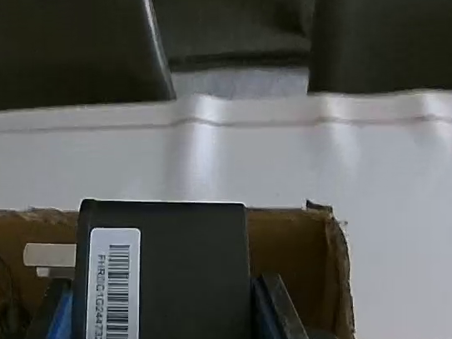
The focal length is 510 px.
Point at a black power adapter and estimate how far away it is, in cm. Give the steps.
Pixel: (161, 312)
Endpoints: (73, 307), (251, 310)
Apparent span = sqrt((251 - 73)^2 + (310 - 307)^2) = 178 px
Physical span ≈ 3.9 cm
Depth = focal length * physical span / apparent span = 510 * 3.9 / 178 = 11.2 cm
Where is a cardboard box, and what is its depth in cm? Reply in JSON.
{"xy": [300, 245], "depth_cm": 24.2}
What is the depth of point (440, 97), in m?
0.437
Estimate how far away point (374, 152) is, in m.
0.423
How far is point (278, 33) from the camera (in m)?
1.695
